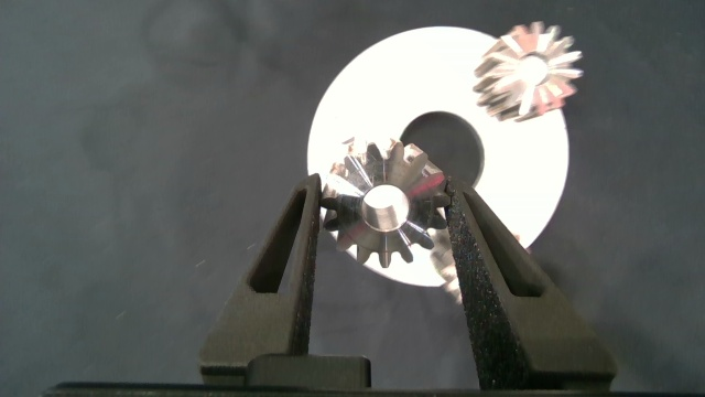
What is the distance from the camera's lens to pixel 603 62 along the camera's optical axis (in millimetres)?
195

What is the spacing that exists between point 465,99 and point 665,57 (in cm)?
11.8

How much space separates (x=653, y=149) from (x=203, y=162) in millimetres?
251

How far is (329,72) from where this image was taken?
194 mm

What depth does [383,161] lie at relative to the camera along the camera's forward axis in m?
0.108

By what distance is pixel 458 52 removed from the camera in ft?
0.601

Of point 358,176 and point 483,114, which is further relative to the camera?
point 483,114

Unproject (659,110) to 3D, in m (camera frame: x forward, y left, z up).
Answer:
(0.197, -0.171, 0.049)

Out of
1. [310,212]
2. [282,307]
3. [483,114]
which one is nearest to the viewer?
[282,307]

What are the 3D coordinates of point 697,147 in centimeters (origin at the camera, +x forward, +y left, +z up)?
(19.8, -19.3, 2.8)

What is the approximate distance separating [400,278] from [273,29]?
151mm

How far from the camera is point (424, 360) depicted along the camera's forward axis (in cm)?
20.5

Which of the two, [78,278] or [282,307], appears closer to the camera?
[282,307]

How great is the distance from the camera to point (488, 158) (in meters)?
0.187

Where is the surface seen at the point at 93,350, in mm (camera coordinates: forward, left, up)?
(203, 149, -87)

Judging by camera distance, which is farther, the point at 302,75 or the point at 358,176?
the point at 302,75

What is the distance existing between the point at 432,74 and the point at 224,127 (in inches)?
4.50

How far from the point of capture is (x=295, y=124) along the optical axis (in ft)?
0.639

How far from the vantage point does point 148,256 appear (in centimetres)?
19.9

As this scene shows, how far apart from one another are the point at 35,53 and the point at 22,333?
0.156 meters

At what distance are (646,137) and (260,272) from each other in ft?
0.737

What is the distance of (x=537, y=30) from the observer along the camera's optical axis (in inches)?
6.17

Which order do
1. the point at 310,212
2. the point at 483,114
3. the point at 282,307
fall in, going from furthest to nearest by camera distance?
the point at 483,114 > the point at 310,212 > the point at 282,307
